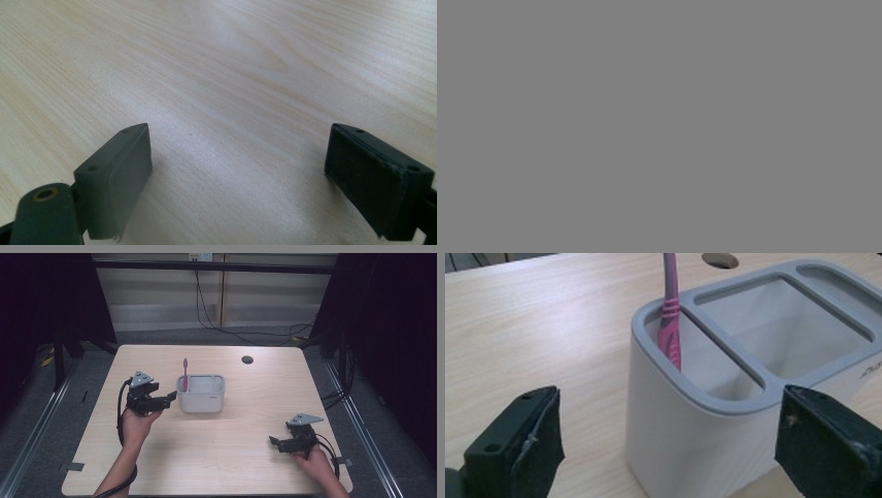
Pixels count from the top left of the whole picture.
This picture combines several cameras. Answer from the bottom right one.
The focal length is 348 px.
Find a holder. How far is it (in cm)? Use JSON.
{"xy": [744, 411], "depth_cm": 13.1}
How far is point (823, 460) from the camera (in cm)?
7.9
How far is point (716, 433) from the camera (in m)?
0.14
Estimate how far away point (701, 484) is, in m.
0.18
